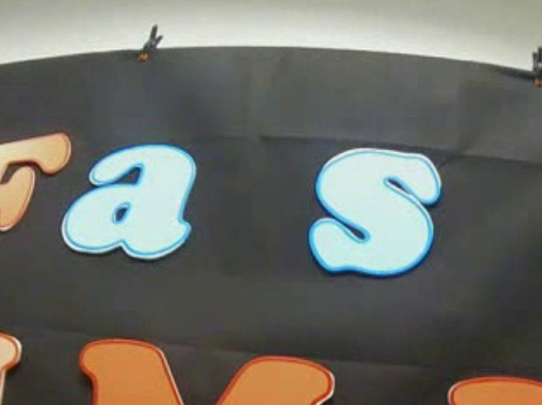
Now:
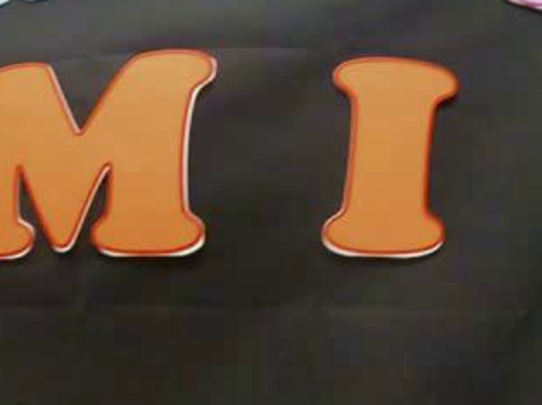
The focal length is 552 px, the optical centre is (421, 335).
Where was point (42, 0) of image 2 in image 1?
[147, 261]
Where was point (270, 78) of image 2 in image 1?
[386, 395]
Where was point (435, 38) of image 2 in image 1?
[540, 349]
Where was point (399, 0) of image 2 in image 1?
[505, 307]
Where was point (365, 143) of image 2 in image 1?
out of view
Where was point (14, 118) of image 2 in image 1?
[125, 400]
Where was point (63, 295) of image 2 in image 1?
out of view
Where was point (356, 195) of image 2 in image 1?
out of view
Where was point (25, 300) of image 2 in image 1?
out of view
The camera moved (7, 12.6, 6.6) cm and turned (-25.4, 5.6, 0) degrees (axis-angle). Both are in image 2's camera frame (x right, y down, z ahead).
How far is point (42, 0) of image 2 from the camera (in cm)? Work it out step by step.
Same point in image 1: (147, 261)
Lens distortion: too large to triangulate
Estimated depth ≈ 45.2 cm
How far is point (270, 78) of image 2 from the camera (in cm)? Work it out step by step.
Same point in image 1: (386, 395)
Lens distortion: too large to triangulate
Estimated depth ≈ 55.1 cm
